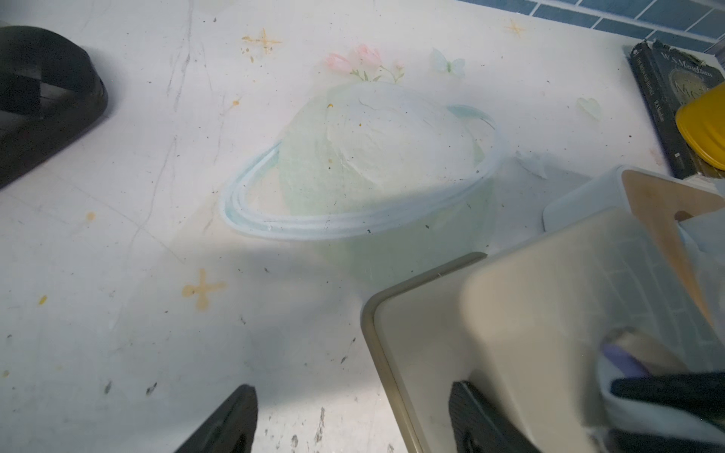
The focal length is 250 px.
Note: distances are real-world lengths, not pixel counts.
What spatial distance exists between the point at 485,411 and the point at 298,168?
18.2cm

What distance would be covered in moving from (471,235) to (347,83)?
175 mm

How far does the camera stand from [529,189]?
24.9 centimetres

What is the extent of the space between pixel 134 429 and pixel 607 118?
0.529 m

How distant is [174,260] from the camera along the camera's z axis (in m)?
0.161

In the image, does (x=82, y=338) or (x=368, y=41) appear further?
(x=368, y=41)

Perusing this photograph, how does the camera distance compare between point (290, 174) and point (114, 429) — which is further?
point (290, 174)

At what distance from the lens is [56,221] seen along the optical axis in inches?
6.05

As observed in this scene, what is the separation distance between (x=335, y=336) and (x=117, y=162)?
0.605 ft

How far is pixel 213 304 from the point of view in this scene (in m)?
0.158

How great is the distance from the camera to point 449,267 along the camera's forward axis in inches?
7.92

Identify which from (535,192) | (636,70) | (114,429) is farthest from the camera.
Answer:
(636,70)

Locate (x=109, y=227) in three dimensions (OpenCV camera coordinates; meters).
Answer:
(-0.153, -0.009, 0.159)

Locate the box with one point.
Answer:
[528,314]

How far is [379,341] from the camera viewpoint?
171 mm

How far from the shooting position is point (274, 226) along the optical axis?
18.2 cm

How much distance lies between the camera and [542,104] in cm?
29.8

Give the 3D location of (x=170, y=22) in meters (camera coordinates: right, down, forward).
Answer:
(-0.159, -0.179, 0.220)
